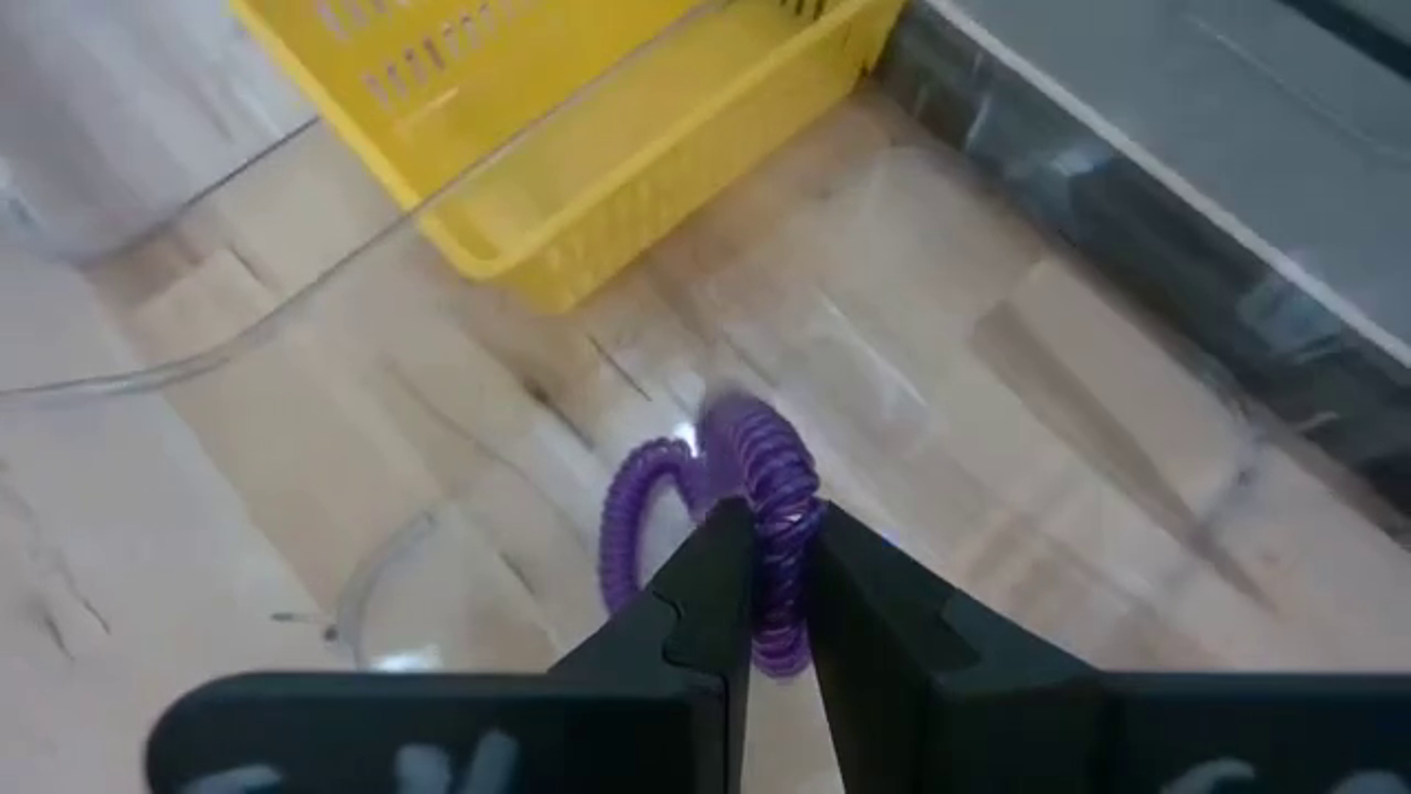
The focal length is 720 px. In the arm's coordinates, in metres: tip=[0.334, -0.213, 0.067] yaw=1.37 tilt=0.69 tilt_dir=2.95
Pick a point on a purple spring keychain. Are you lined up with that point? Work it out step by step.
Purple spring keychain: at (664, 519)
Where the gripper would land if lowered straight down: (751, 575)
Gap right in the image ≈ -0.022 m
Gap up in the image ≈ 0.014 m
Image right, in the arm's axes = (cos(yaw), sin(yaw)) = (cos(1.37), sin(1.37)) = (0.199, 0.980)
Image up, in the arm's axes = (-sin(yaw), cos(yaw)) = (-0.980, 0.199)
Move = gap right · image right + gap up · image up = -0.022 · (0.199, 0.980) + 0.014 · (-0.980, 0.199) = (-0.018, -0.019) m
Target = tip + move = (0.334, -0.213) + (-0.018, -0.019) = (0.316, -0.232) m
Distance to move = √((-0.018)² + (-0.019)²) = 0.026 m
Lined up (within 0.02 m)? 0.026 ≥ 0.02, so no
